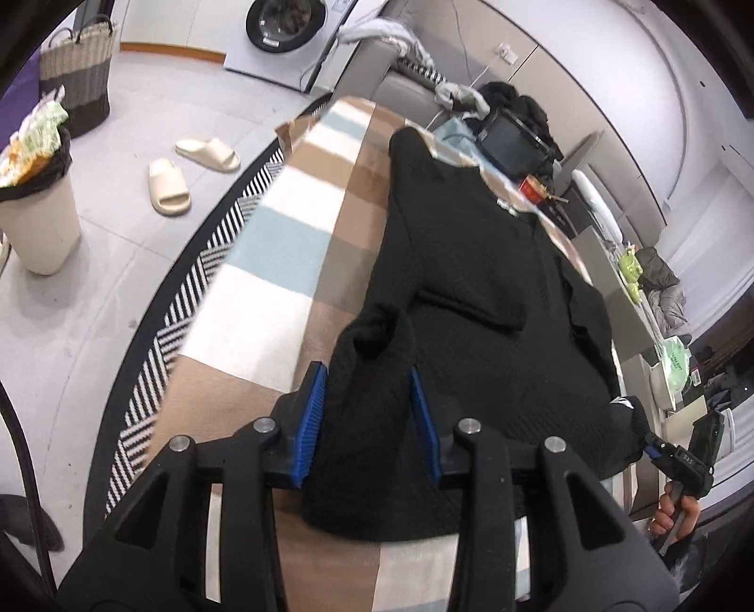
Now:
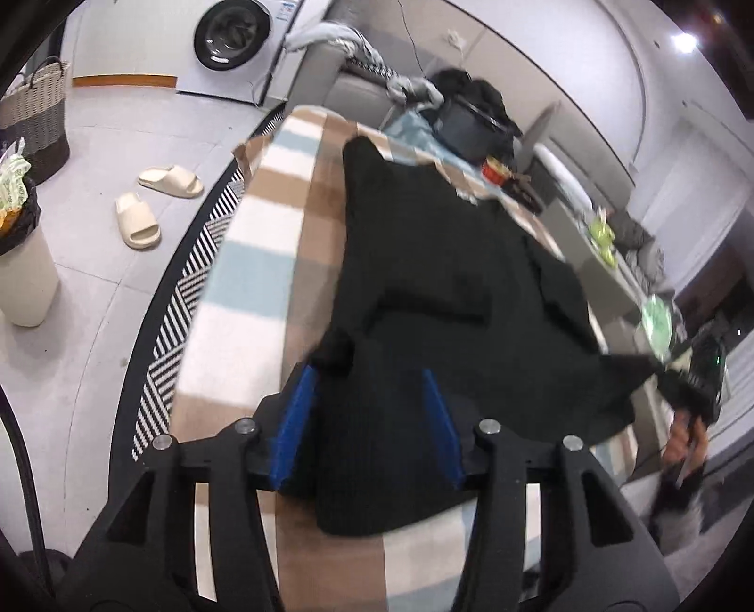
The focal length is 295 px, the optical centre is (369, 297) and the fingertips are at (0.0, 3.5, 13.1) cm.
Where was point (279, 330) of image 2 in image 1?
[303, 307]
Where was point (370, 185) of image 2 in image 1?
[415, 177]
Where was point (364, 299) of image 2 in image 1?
[400, 288]
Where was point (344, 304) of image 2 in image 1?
[378, 290]
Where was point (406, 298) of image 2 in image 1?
[442, 295]
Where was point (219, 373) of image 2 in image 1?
[230, 342]
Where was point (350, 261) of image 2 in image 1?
[388, 249]
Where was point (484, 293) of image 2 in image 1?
[517, 304]
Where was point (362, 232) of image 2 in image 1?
[403, 221]
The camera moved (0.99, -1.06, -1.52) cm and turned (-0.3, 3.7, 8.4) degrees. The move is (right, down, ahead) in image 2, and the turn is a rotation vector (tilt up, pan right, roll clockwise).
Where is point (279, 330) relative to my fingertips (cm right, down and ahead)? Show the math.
Same point in image 1: (303, 307)
Lens distortion: too large to triangulate
Estimated depth ≈ 19.1 cm
Right of the camera ≈ -6.1 cm
Down from the camera ≈ 2.2 cm
From the fingertips = (right, down, depth) - fingertips = (-6.1, 2.2, 19.1) - (0.0, 3.5, 13.1) = (-6.1, -1.3, 6.0) cm
Between the fingers? no
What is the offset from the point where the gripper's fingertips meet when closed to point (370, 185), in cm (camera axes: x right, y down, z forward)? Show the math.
Same point in image 1: (415, 177)
Lens distortion: too large to triangulate
Estimated depth ≈ 30.3 cm
Right of the camera ≈ 0.1 cm
Down from the camera ≈ -12.1 cm
From the fingertips = (right, down, depth) - fingertips = (0.1, -12.1, 30.3) - (0.0, 3.5, 13.1) = (0.1, -15.6, 17.2) cm
Between the fingers? no
